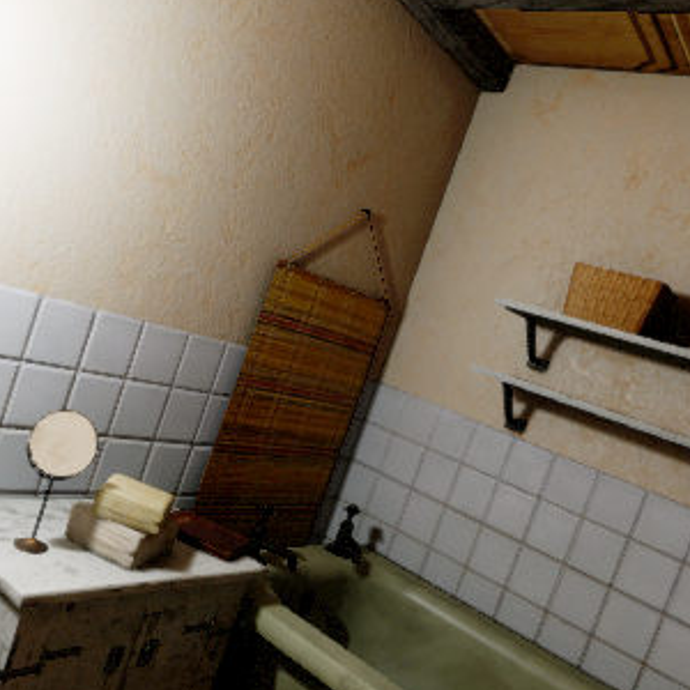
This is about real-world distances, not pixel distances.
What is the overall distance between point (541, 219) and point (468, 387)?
0.73m

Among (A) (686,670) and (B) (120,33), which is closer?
(B) (120,33)

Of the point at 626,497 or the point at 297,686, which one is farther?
the point at 626,497

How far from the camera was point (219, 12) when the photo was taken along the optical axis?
210cm

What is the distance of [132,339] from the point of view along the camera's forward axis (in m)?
2.18

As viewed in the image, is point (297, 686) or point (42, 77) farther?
point (297, 686)

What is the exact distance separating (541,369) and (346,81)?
1.28 meters

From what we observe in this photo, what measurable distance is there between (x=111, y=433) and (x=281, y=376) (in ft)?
2.31

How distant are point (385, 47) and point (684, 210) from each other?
122 centimetres

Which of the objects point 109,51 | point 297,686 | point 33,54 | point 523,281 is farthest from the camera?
point 523,281

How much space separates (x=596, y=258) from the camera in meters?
2.82

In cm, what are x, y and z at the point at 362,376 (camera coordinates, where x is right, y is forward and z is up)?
(7, 312, -14)

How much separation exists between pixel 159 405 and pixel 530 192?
1.71 metres

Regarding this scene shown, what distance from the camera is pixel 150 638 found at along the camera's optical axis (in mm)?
1910

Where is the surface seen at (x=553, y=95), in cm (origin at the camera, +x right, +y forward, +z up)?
(84, 305, 101)

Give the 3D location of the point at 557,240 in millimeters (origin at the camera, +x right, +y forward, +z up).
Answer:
(832, 2924, 405)

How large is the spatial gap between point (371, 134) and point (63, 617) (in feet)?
6.34

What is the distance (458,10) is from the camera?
9.09 feet

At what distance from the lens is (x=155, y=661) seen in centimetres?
195

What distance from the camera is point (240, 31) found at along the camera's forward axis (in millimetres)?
2172

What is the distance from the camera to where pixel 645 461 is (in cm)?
260

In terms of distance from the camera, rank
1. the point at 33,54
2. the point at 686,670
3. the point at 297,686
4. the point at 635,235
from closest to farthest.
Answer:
the point at 33,54, the point at 297,686, the point at 686,670, the point at 635,235

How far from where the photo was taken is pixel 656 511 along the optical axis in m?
2.55
